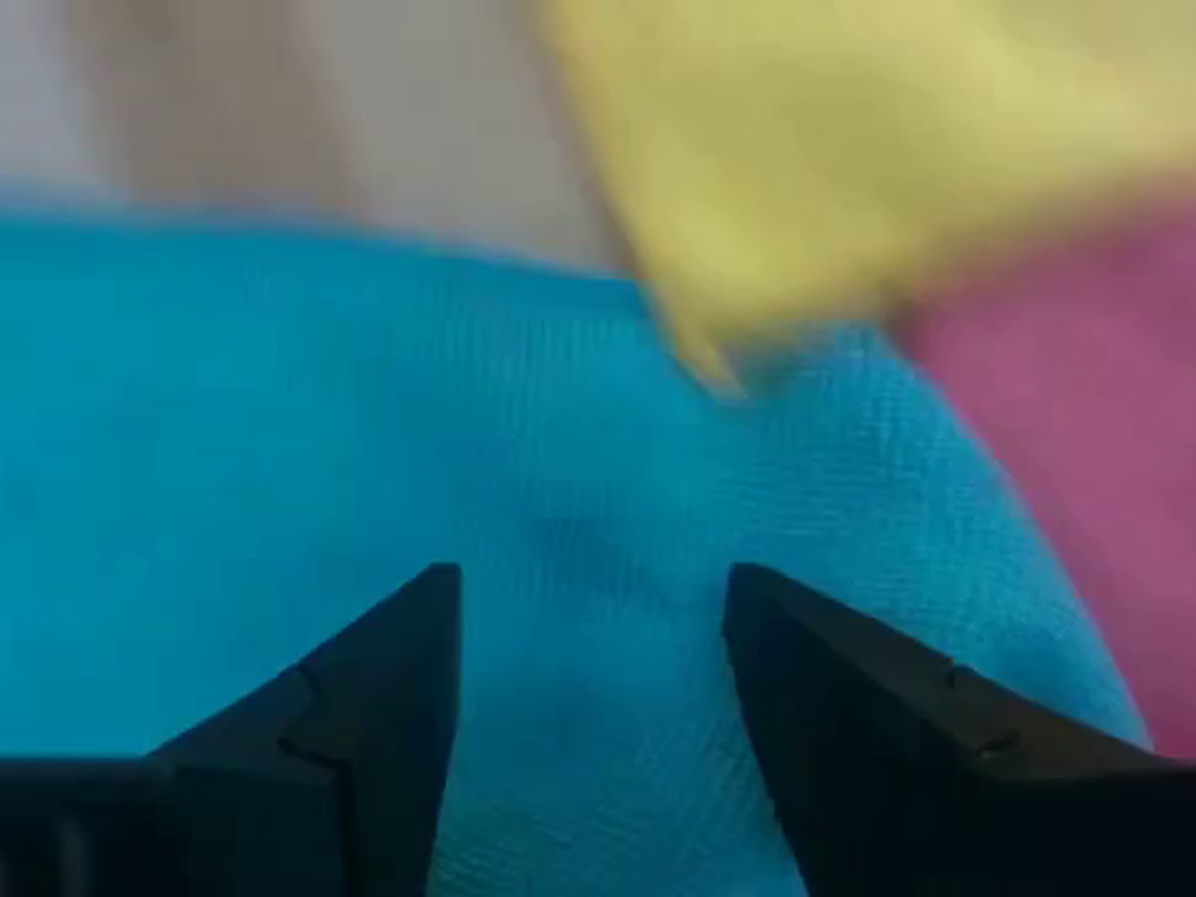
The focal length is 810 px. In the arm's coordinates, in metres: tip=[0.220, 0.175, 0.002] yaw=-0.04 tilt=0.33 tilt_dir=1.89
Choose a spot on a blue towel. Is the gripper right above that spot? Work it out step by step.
Blue towel: at (220, 414)
Spot straight below the gripper: (598, 574)
Error right in the image ≈ -0.060 m
Error up in the image ≈ 0.024 m
Image right, in the arm's axes = (cos(yaw), sin(yaw)) = (cos(-0.04), sin(-0.04)) = (0.999, -0.040)
Image up, in the arm's axes = (-sin(yaw), cos(yaw)) = (0.040, 0.999)
Move = error right × image right + error up × image up = -0.060 × (0.999, -0.040) + 0.024 × (0.040, 0.999) = (-0.059, 0.026) m
New position = tip + move = (0.220, 0.175) + (-0.059, 0.026) = (0.161, 0.201) m
Length of the move = √((-0.059)² + 0.026²) = 0.064 m
Lined up (within 0.02 m)? 0.064 ≥ 0.02, so no
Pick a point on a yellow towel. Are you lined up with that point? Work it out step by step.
Yellow towel: at (840, 140)
Spot straight below the gripper: (598, 574)
Error right in the image ≈ 0.035 m
Error up in the image ≈ 0.066 m
Image right, in the arm's axes = (cos(yaw), sin(yaw)) = (cos(-0.04), sin(-0.04)) = (0.999, -0.040)
Image up, in the arm's axes = (-sin(yaw), cos(yaw)) = (0.040, 0.999)
Move = error right × image right + error up × image up = 0.035 × (0.999, -0.040) + 0.066 × (0.040, 0.999) = (0.038, 0.065) m
New position = tip + move = (0.220, 0.175) + (0.038, 0.065) = (0.258, 0.240) m
Length of the move = √(0.038² + 0.065²) = 0.075 m
Lined up (within 0.02 m)? 0.075 ≥ 0.02, so no
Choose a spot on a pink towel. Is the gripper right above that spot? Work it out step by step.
Pink towel: at (1122, 360)
Spot straight below the gripper: (598, 574)
Error right in the image ≈ 0.076 m
Error up in the image ≈ 0.033 m
Image right, in the arm's axes = (cos(yaw), sin(yaw)) = (cos(-0.04), sin(-0.04)) = (0.999, -0.040)
Image up, in the arm's axes = (-sin(yaw), cos(yaw)) = (0.040, 0.999)
Move = error right × image right + error up × image up = 0.076 × (0.999, -0.040) + 0.033 × (0.040, 0.999) = (0.077, 0.030) m
New position = tip + move = (0.220, 0.175) + (0.077, 0.030) = (0.297, 0.205) m
Length of the move = √(0.077² + 0.030²) = 0.083 m
Lined up (within 0.02 m)? 0.083 ≥ 0.02, so no
